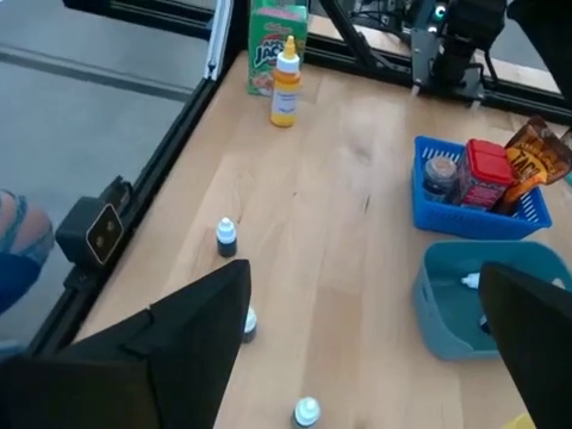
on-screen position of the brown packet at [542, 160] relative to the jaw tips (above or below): above
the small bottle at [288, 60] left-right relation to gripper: left
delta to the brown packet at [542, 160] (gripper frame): right: 22.7 centimeters, down: 4.2 centimeters, forward: 33.5 centimeters
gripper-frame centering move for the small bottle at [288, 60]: left: 6.4 centimeters, up: 6.4 centimeters
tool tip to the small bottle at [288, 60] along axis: 40.7 centimeters
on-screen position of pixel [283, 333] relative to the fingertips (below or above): below
